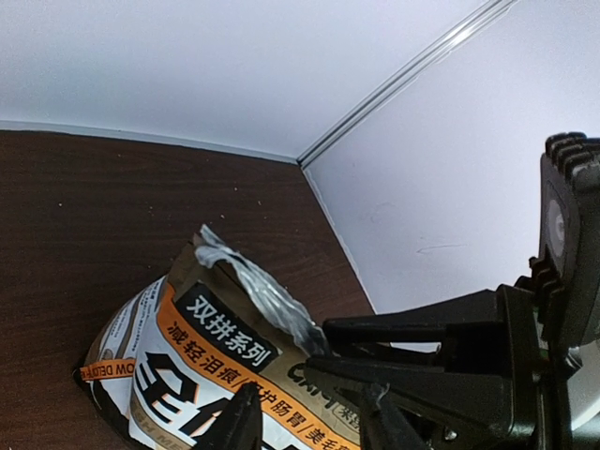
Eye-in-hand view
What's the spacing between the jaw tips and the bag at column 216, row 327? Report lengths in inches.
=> 2.9
